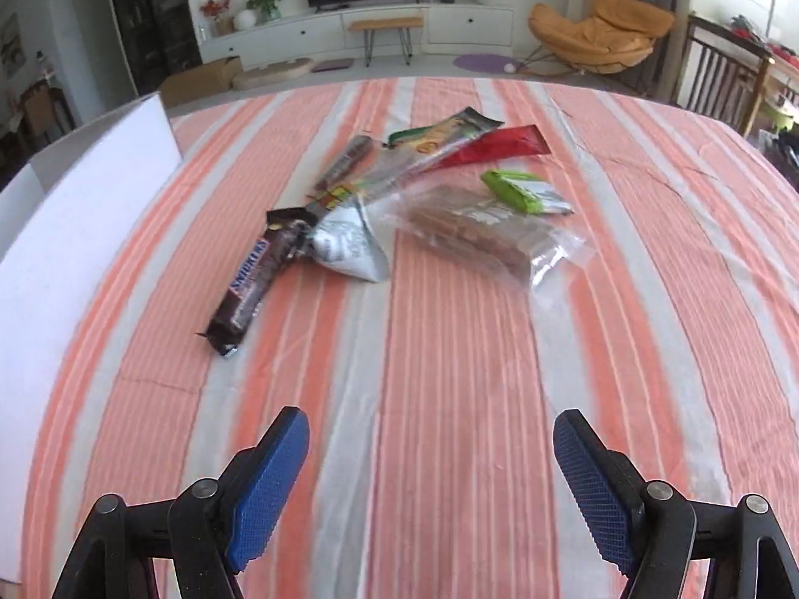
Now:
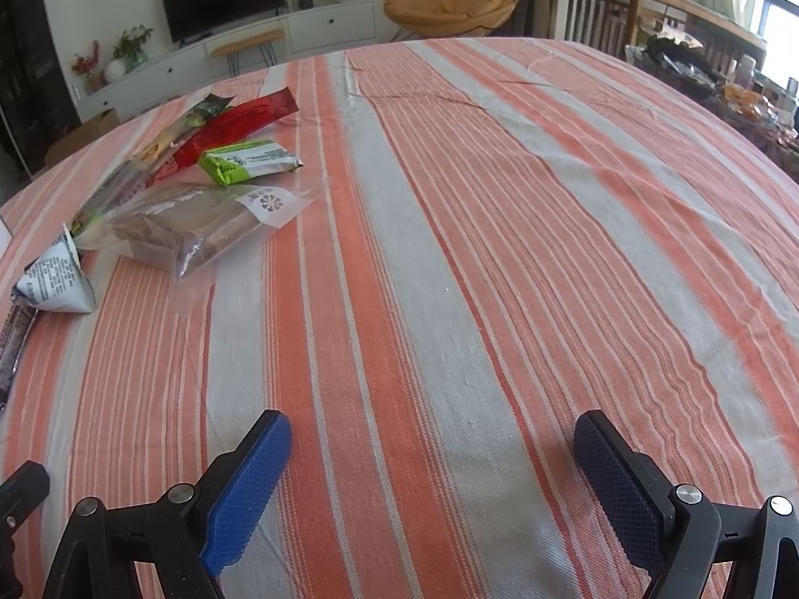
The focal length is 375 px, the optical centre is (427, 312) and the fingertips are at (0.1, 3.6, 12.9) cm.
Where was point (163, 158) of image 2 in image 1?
[439, 157]
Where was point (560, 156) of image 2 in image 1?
[733, 257]
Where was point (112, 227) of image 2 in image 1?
[410, 211]
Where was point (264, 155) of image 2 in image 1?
[546, 194]
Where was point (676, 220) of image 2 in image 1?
[792, 323]
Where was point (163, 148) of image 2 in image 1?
[442, 149]
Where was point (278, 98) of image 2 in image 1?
[531, 134]
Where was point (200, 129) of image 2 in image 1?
[471, 141]
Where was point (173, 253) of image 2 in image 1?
[502, 263]
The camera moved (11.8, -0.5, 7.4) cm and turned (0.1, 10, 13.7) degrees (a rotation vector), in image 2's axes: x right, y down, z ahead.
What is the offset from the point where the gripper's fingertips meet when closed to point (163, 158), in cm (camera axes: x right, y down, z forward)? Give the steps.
Same point in image 1: (439, 157)
Lens distortion: too large to triangulate
Depth by eye ≈ 19.7 cm
Right of the camera ≈ -18.5 cm
Down from the camera ≈ -10.8 cm
From the fingertips = (right, down, depth) - fingertips = (-18.5, -10.8, 19.7) - (0.1, 3.6, 12.9) = (-18.6, -14.4, 6.8) cm
Between the fingers? no
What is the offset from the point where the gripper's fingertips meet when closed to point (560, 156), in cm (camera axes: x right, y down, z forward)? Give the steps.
Same point in image 1: (733, 257)
Lens distortion: too large to triangulate
Depth by eye ≈ 21.3 cm
Right of the camera ≈ 8.4 cm
Down from the camera ≈ -9.9 cm
From the fingertips = (right, down, depth) - fingertips = (8.4, -9.9, 21.3) - (0.1, 3.6, 12.9) = (8.3, -13.5, 8.4) cm
Between the fingers? no
